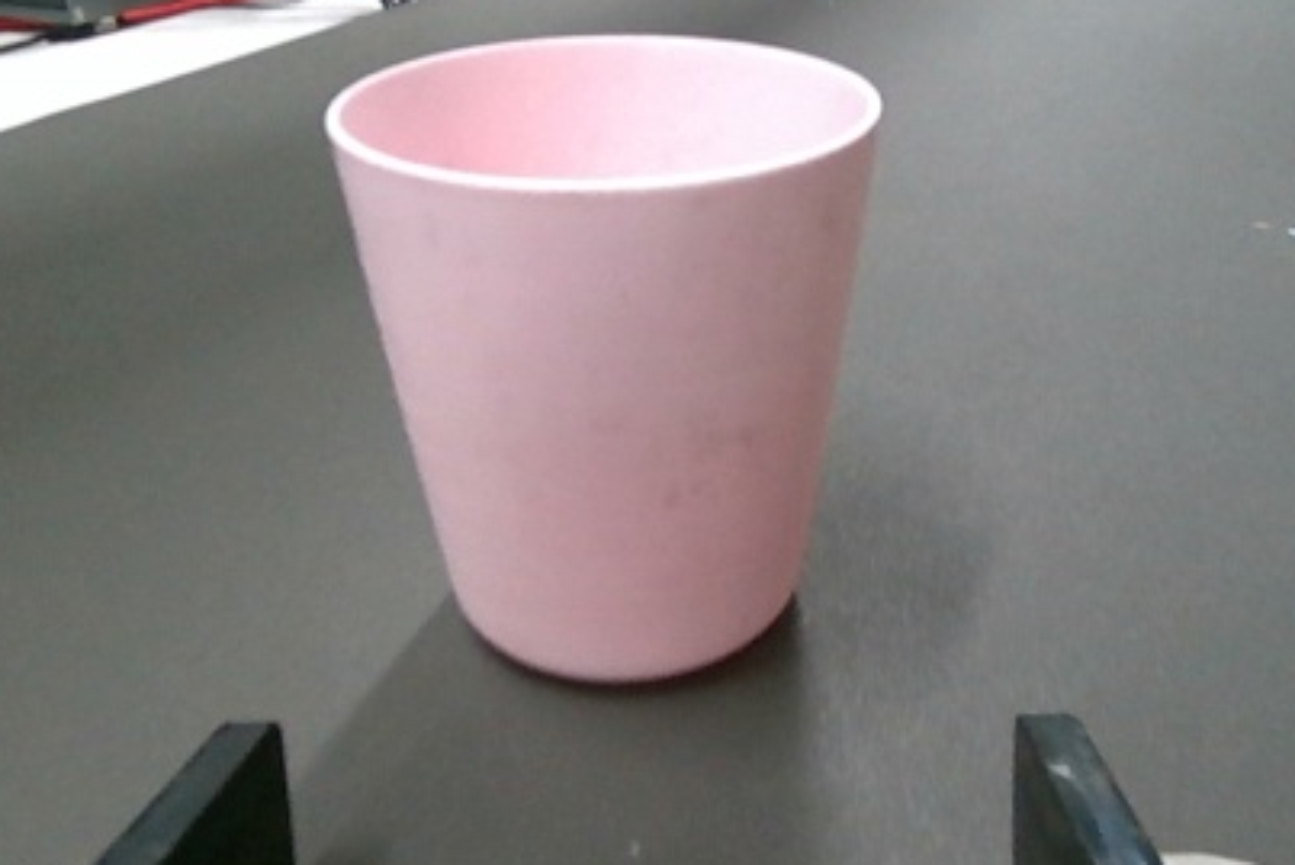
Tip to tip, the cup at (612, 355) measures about 4 inches.
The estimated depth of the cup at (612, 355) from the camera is 6 inches.
